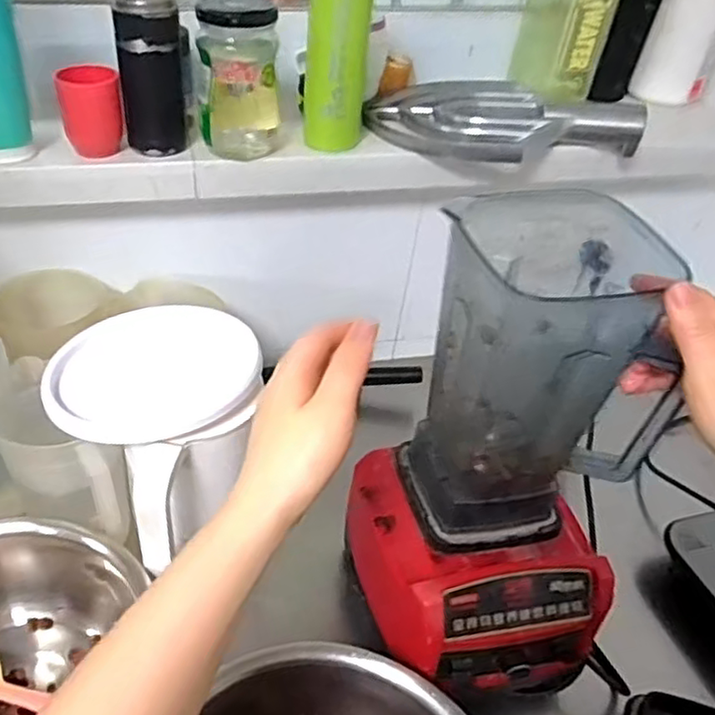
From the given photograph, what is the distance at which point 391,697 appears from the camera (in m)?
0.541

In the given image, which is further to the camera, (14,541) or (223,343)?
(223,343)

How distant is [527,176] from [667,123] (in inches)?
12.54

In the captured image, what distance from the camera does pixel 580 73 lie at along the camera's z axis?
36.84 inches

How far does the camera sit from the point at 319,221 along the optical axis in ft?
3.196

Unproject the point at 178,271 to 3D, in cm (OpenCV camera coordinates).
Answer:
(-27.4, -12.8, 97.8)

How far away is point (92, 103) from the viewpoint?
2.347 feet

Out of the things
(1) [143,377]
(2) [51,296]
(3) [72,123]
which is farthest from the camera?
(2) [51,296]

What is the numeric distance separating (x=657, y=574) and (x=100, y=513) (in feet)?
2.081

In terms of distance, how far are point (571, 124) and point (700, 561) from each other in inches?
20.59

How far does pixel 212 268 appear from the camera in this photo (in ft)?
3.247

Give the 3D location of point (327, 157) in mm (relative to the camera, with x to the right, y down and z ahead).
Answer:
(-40, -236, 799)

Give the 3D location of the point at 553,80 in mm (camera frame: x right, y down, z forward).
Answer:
(262, -375, 957)

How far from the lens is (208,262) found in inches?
38.80

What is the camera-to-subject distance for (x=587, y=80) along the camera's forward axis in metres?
0.952

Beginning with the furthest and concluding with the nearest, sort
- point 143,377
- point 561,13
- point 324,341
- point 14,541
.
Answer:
point 561,13
point 143,377
point 14,541
point 324,341

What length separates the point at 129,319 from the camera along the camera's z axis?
27.13 inches

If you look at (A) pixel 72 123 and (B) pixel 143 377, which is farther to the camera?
(A) pixel 72 123

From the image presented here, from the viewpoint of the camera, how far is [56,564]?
56.4cm

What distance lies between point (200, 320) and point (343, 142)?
287 millimetres

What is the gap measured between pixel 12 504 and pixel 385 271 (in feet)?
1.959

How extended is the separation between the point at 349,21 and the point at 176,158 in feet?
0.770
